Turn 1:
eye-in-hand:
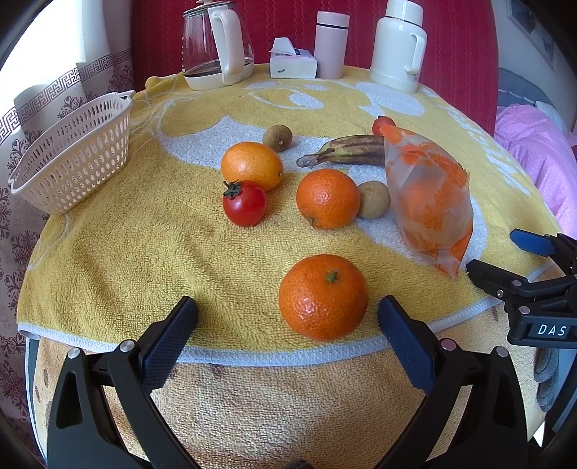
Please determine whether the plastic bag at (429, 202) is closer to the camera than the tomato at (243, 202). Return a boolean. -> True
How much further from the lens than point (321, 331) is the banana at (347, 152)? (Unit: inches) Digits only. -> 3.4
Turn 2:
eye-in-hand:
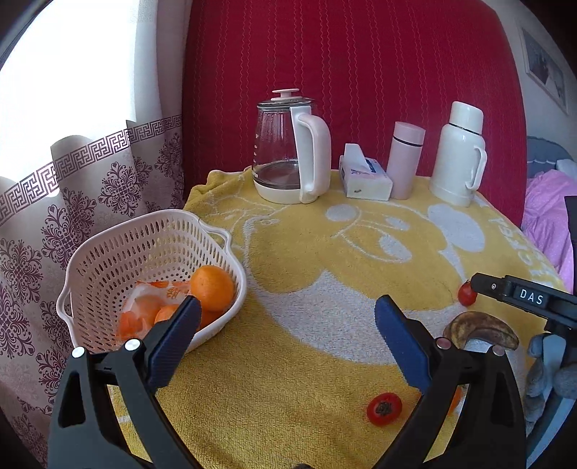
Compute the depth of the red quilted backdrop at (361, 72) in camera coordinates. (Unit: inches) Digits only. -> 24.8
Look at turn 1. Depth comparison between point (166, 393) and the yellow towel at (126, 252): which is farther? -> yellow towel at (126, 252)
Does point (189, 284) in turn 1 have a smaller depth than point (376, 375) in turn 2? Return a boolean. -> True
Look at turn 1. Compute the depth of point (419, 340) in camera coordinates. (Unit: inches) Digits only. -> 2.6
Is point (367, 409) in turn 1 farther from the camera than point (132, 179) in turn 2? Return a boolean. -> False
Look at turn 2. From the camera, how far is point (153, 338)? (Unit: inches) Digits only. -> 2.7
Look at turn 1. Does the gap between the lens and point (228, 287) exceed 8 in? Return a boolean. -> False
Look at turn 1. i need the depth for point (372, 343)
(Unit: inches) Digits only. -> 3.8
